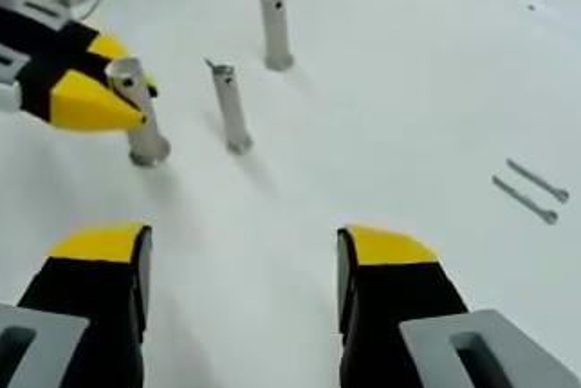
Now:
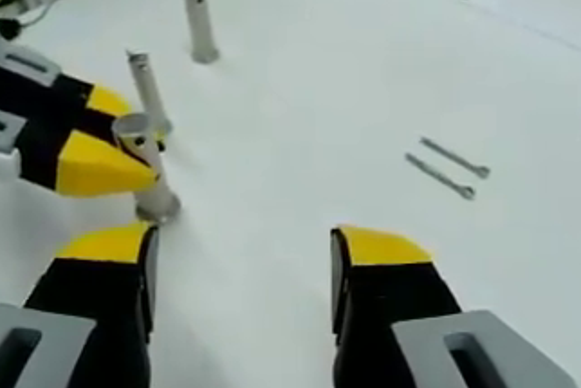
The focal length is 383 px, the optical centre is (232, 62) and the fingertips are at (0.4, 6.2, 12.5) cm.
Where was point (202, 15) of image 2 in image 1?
[280, 20]
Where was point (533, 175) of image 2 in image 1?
out of view
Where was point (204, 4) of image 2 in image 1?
[282, 9]
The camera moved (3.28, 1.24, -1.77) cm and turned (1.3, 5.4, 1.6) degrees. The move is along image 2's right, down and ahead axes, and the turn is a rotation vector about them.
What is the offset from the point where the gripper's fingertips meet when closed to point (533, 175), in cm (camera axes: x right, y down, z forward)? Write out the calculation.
Match in image 1: out of view, so can't triangulate
Depth ≈ 17.7 cm
Right of the camera ≈ 18.8 cm
Down from the camera ≈ 7.1 cm
From the fingertips = (right, down, depth) - fingertips = (18.8, 7.1, 17.7) - (0.4, 6.2, 12.5) = (18.4, 0.9, 5.2) cm
Between the fingers? no
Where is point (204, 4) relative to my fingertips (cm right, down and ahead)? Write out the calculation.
Match in image 1: (282, 9)
Lens distortion: small
With the camera's turn undone = (282, 9) rotated by (-1.3, -5.4, -1.6) degrees = (244, 17)
Shift in x = 244 - 204 = 40 px
Pixels from centre = 244 - 232 = 12 px
Depth = (focal length · move right - pixels from centre · move ahead) / shift = (383 · 3.28 - 12 · (-1.77)) / 40 = (1256.24 - (-21.24)) / 40 = 1277.48 / 40 = 31.9 cm
Right of the camera = (x - centre x) · depth / focal length = (204 - 232) · 31.9 / 383 = -2.3 cm
Down from the camera = (y - centre y) · depth / focal length = (4 - 62) · 31.9 / 383 = -4.8 cm
From the fingertips = (right, down, depth) - fingertips = (-2.3, -4.8, 31.9) - (0.4, 6.2, 12.5) = (-2.7, -11.0, 19.4) cm
Between the fingers? no
